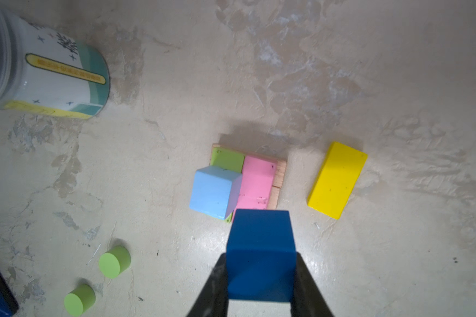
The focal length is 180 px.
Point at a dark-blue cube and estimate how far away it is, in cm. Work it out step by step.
Position in the image: (261, 253)
Endpoints: (226, 254), (296, 256)
Size in pixels = sqrt((296 - 226)^2 + (256 - 254)^2) = 70 px
Actual size: about 3.0 cm
Depth = focal length * actual size / size in pixels = 180 * 3.0 / 70 = 7.7 cm
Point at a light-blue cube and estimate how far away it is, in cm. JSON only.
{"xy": [217, 182], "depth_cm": 13.5}
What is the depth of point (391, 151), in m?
0.168
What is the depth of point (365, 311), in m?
0.184
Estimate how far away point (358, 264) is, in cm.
18.2
